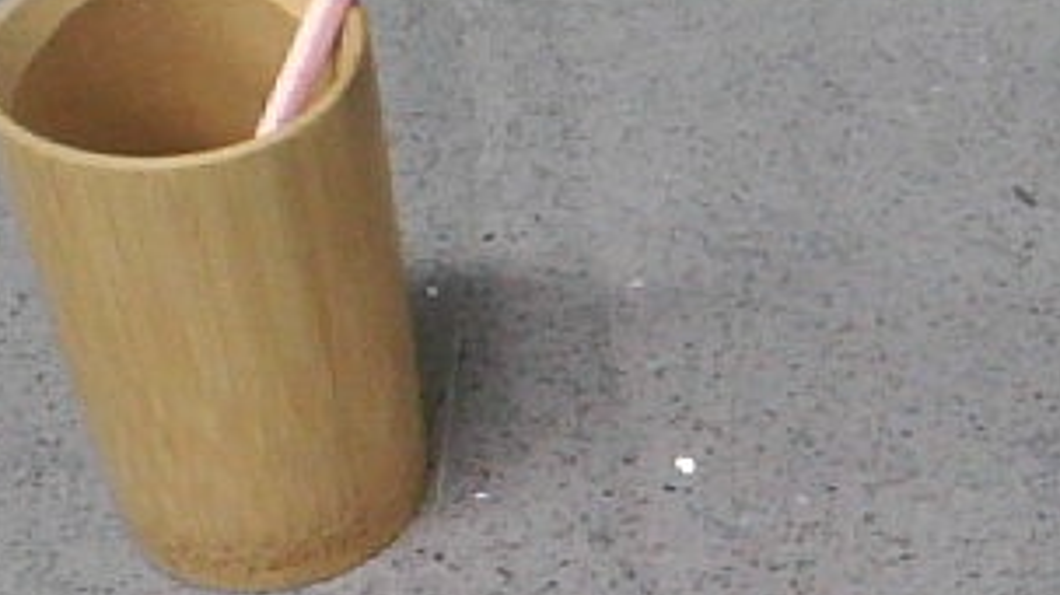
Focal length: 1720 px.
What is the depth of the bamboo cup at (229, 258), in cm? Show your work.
Physical size ≈ 7.2 cm
Edge pixels: (53, 317), (392, 204)
Apparent size = √((392 − 53)² + (317 − 204)²) = 357 px
Depth = focal length × physical size ÷ apparent size = 1720 × 7.2 ÷ 357 = 34.7 cm
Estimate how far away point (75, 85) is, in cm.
36.3
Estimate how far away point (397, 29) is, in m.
0.574
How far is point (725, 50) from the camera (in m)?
0.569
